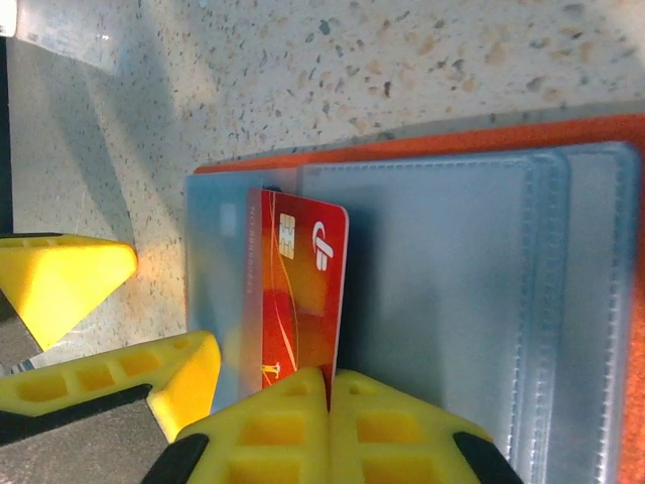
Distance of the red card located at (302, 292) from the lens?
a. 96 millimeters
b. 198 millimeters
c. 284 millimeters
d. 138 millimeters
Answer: a. 96 millimeters
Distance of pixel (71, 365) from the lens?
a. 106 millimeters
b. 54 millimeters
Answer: a. 106 millimeters
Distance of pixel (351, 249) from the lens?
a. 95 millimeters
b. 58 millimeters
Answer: a. 95 millimeters
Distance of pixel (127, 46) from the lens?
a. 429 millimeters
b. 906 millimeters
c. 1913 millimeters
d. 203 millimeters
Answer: d. 203 millimeters
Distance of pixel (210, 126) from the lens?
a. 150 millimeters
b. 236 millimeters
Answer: a. 150 millimeters
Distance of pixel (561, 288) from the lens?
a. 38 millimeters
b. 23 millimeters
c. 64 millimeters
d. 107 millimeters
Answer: c. 64 millimeters
